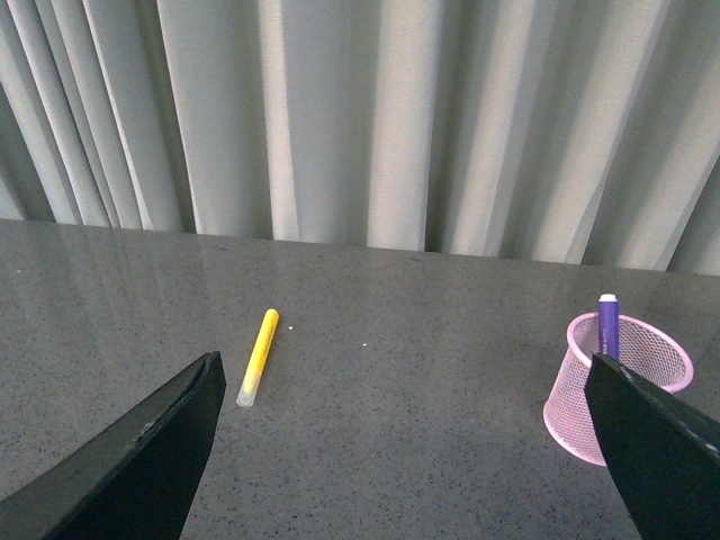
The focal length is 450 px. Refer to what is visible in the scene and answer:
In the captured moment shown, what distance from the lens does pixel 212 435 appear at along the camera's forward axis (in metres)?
0.094

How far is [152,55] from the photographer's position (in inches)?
22.89

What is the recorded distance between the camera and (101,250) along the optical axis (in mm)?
643

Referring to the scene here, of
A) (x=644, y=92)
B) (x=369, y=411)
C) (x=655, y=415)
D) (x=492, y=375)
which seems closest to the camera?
(x=655, y=415)

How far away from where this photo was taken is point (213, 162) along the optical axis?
0.624 meters

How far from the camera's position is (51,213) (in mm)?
727

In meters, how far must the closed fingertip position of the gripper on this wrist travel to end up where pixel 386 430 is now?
0.311

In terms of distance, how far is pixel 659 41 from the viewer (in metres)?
0.524

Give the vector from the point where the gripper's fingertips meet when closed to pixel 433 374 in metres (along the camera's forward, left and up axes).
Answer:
(0.352, -0.065, -0.077)

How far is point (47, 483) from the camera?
6.2 cm

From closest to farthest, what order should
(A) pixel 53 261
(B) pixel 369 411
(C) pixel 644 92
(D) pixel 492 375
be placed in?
(B) pixel 369 411 < (D) pixel 492 375 < (C) pixel 644 92 < (A) pixel 53 261

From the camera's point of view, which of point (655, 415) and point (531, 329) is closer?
point (655, 415)

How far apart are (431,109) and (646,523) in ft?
1.770

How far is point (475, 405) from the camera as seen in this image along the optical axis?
0.419 meters

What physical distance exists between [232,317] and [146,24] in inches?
15.25

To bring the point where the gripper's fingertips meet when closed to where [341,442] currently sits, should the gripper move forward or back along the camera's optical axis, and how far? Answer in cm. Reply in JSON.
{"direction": "forward", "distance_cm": 27.7}

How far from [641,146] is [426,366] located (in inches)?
16.91

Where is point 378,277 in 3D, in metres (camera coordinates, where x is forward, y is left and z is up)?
(0.609, -0.025, 0.000)

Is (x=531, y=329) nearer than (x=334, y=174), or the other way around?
(x=531, y=329)

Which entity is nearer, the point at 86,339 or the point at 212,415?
the point at 212,415

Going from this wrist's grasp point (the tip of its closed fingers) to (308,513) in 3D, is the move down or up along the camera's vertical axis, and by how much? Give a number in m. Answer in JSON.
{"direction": "down", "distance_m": 0.151}

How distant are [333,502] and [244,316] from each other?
0.251 meters

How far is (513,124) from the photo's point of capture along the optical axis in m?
0.557

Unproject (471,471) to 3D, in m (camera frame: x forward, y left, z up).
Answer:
(0.360, -0.090, -0.157)

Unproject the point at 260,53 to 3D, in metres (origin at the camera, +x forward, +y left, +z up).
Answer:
(0.557, 0.124, 0.279)

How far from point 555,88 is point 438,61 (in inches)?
6.53

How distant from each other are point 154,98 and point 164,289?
0.872 ft
